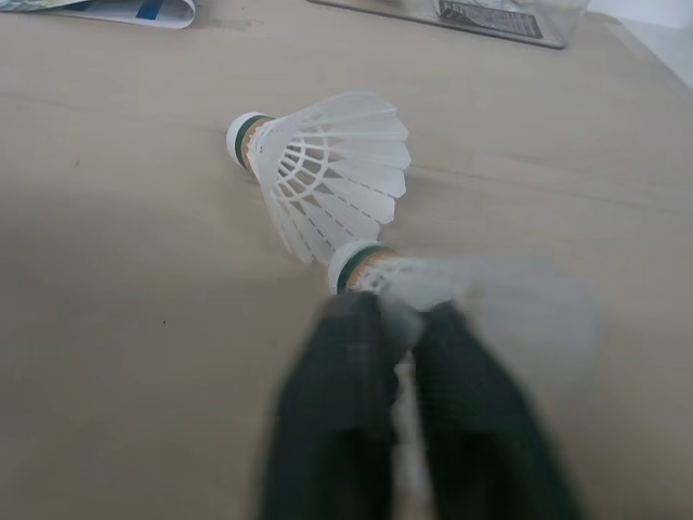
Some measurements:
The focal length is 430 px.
distance from the spot at pixel x=548, y=146 to the spot at pixel x=452, y=133 (cm): 6.1
3D distance between the spot at pixel x=153, y=324 and the spot at pixel x=203, y=213 (cm): 5.8
the spot at pixel x=153, y=324 camera range (cm): 13.1
the spot at pixel x=466, y=38 distance to camera (cm): 37.3
